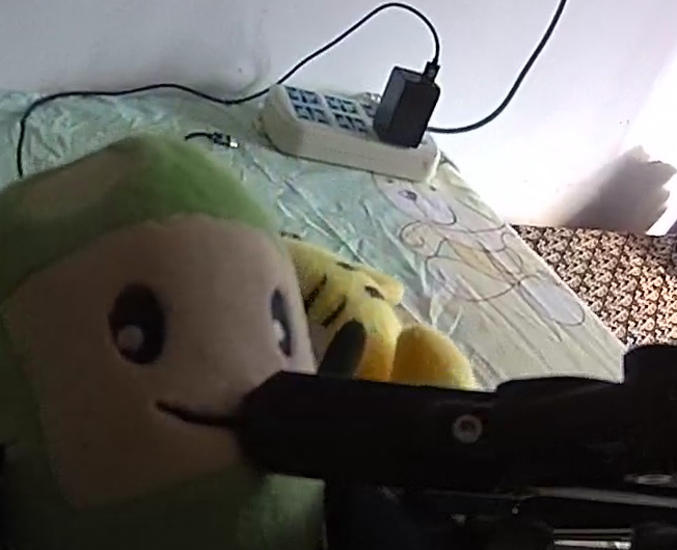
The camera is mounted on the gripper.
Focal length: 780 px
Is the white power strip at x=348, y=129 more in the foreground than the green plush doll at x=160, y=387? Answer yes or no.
No.
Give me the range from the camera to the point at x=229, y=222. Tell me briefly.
Depth: 5.2 inches.
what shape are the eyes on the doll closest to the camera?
oval
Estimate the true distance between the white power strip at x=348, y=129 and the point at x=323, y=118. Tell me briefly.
I'd say 1.0 inches.
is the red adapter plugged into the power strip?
the adapter is black, but yes, it's plugged in
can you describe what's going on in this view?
a green plush doll with a smiling face sits close to the camera, with a yellow plush toy partly hidden behind it. behind them is a surface with a wrinkled pale green cover, where a white power strip has a black adapter plugged in. a black gripper part reaches in from the right, and there's a plain pale wall at the back.
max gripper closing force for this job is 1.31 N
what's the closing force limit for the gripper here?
1.31 N
